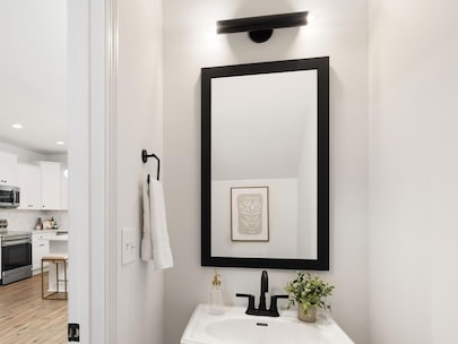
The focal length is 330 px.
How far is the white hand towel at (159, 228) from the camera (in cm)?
133.6
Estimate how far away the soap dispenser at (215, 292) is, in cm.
158.6
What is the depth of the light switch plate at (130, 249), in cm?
122.1
